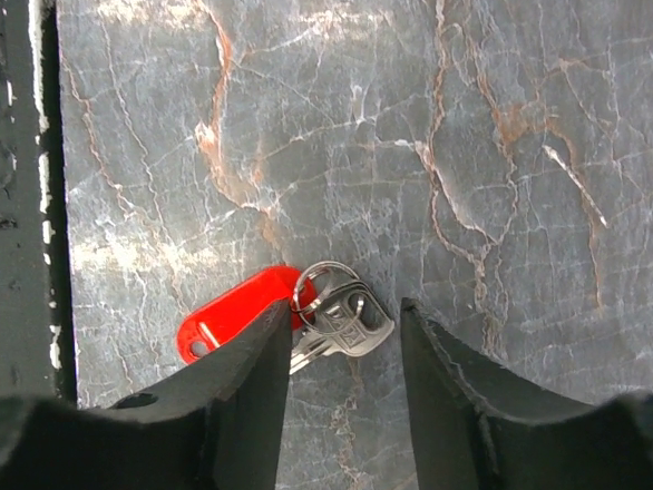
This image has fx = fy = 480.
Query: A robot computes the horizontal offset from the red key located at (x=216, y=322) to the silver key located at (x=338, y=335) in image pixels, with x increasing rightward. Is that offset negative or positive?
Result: positive
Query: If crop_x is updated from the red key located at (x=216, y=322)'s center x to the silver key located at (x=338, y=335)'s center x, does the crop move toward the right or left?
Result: right
